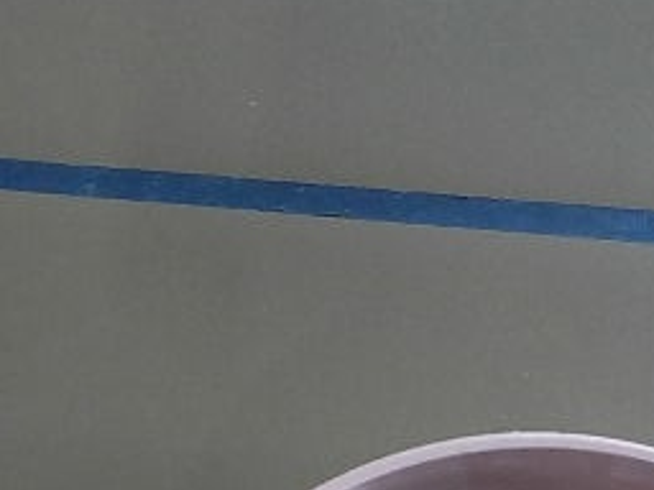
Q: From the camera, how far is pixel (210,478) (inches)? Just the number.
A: 14.1
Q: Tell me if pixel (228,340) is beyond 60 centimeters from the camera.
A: Nope
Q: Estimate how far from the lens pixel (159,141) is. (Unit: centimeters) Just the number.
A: 37.6
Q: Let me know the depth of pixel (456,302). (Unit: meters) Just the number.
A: 0.360
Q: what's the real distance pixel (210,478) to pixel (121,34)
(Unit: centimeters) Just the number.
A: 14.4
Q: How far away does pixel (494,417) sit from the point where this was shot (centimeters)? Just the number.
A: 35.5
